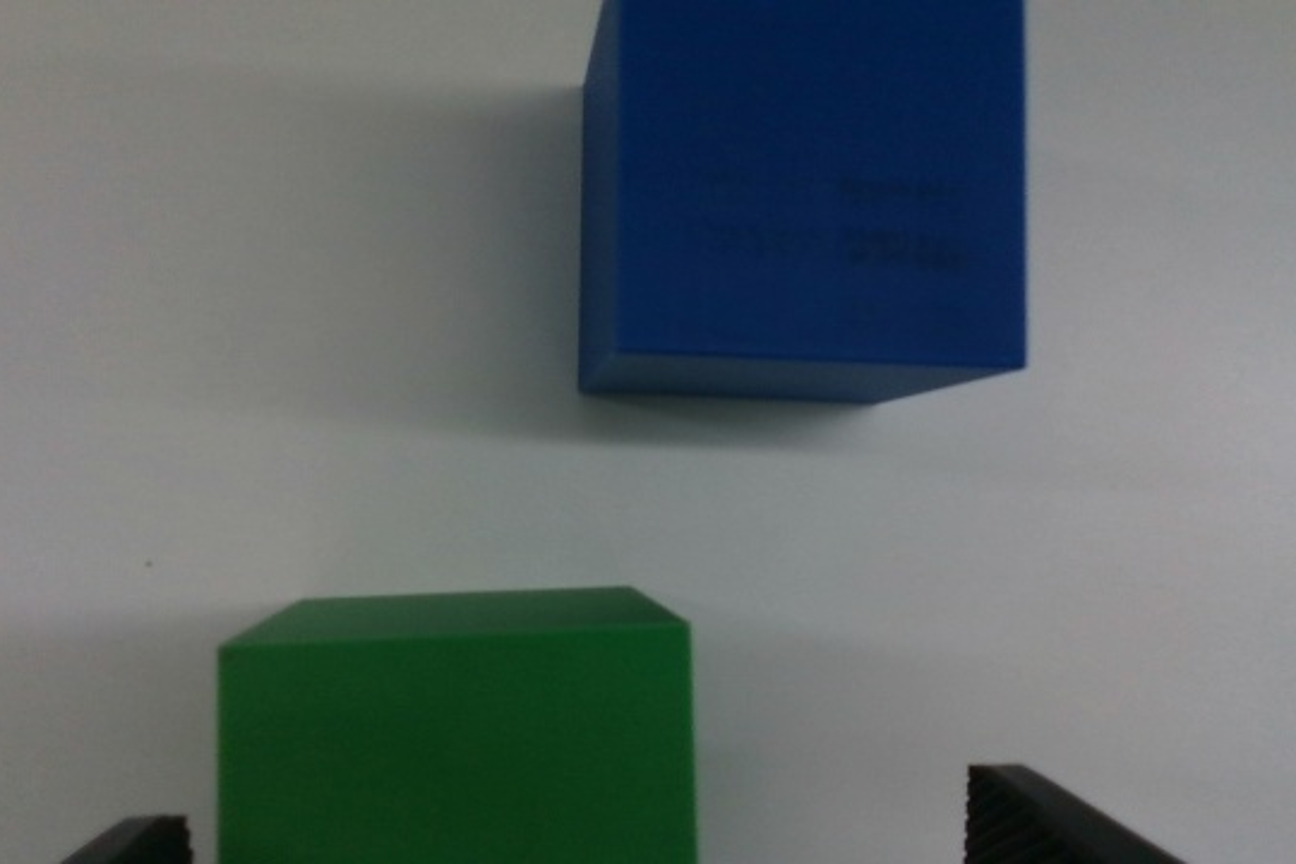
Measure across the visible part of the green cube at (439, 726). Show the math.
Physical size ≈ 4.9 cm
Edge pixels: (219, 726), (692, 726)
Apparent size = 692 − 219 = 473 px
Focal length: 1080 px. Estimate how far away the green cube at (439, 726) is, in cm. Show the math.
Distance = focal length × physical size / apparent size = 1080 × 4.9 / 473 = 11.2 cm
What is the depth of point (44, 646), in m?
0.163
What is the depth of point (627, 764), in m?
0.114
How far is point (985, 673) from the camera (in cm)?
17.2
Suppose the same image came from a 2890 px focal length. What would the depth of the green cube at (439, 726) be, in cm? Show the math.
Distance = focal length × physical size / apparent size = 2890 × 4.9 / 473 = 29.9 cm
